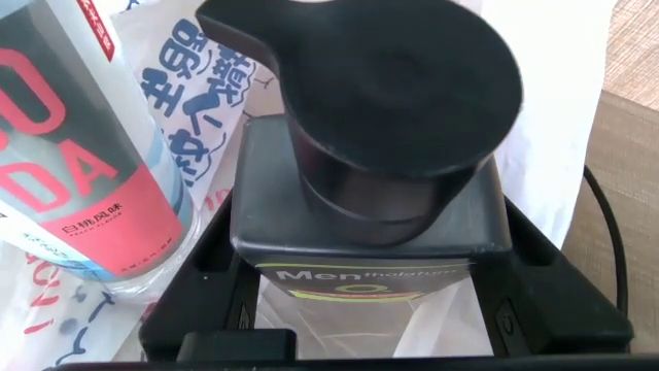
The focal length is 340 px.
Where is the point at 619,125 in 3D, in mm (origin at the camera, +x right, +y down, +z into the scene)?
(247, -50, 275)

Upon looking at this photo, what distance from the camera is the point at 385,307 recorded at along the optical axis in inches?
6.94

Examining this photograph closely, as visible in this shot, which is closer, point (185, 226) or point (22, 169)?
point (22, 169)

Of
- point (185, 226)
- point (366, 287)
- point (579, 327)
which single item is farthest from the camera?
point (185, 226)

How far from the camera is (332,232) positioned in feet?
0.230

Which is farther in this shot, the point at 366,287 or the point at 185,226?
the point at 185,226

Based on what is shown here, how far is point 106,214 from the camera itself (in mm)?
101

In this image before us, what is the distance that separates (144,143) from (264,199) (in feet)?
0.173

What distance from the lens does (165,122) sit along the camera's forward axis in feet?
0.644

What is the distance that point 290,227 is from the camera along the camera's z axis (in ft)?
0.237

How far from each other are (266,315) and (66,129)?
13.0cm

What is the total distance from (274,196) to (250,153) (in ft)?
0.042

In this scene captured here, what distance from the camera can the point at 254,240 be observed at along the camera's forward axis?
2.80 inches

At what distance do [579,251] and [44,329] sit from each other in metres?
0.298

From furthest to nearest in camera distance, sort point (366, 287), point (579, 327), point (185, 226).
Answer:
point (185, 226), point (366, 287), point (579, 327)

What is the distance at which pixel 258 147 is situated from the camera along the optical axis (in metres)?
0.080

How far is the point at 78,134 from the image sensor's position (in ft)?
0.259

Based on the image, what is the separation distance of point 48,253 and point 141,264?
0.033 meters

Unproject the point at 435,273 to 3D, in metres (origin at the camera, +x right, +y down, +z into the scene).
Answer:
(0.028, 0.023, 0.084)

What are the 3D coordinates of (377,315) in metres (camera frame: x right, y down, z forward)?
(0.027, 0.069, 0.174)

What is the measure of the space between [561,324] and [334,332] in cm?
12.5

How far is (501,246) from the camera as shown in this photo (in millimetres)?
72

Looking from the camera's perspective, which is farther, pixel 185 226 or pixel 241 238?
pixel 185 226
